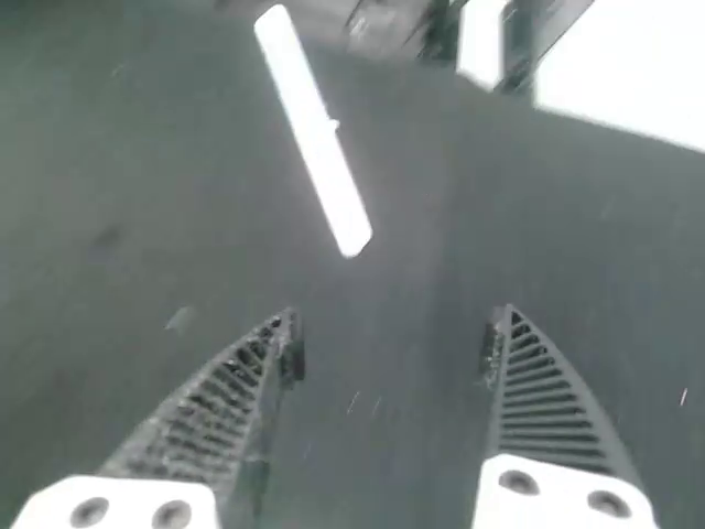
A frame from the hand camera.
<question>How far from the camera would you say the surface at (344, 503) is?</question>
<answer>21.9 centimetres</answer>
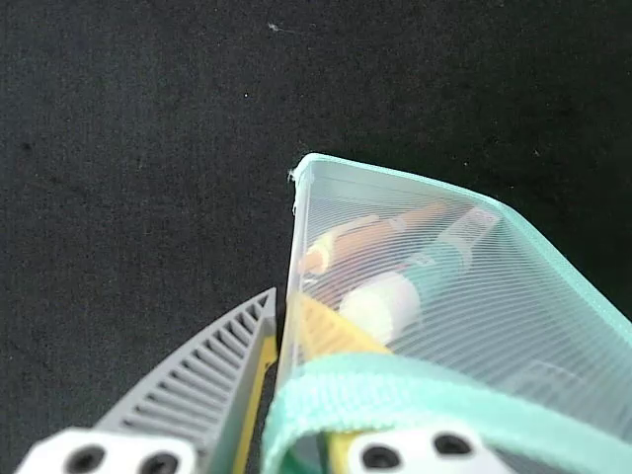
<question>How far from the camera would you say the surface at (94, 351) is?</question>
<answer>26.1 centimetres</answer>
